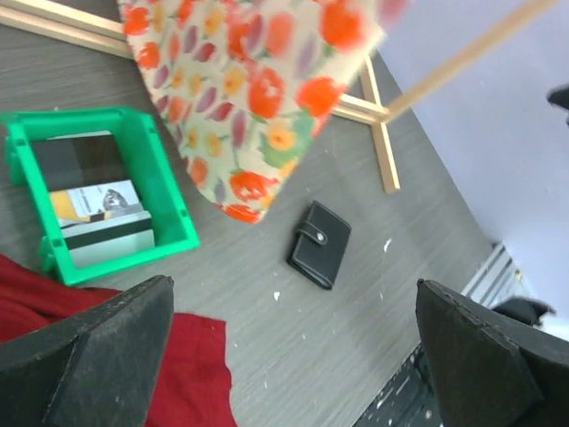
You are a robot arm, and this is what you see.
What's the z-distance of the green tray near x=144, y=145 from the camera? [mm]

Approx. 406 millimeters

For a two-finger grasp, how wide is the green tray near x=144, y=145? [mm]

Approx. 122 millimeters

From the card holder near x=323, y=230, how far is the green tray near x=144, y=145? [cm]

Approx. 26.2 centimeters

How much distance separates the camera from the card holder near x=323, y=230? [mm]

Approx. 568 millimeters

